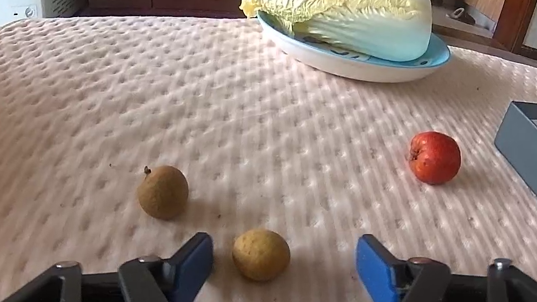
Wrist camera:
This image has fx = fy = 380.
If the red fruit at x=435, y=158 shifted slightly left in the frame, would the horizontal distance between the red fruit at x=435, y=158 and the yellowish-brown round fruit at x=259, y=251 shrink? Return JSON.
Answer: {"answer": "yes"}
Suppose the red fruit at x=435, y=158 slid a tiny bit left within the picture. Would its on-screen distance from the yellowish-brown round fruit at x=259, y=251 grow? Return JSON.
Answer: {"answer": "no"}
